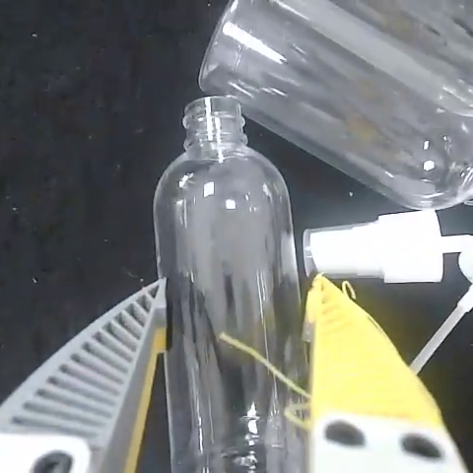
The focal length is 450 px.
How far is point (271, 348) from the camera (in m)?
0.12
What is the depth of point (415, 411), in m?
0.08
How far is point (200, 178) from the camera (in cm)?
12.4
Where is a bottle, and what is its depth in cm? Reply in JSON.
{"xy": [224, 227], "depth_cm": 12.0}
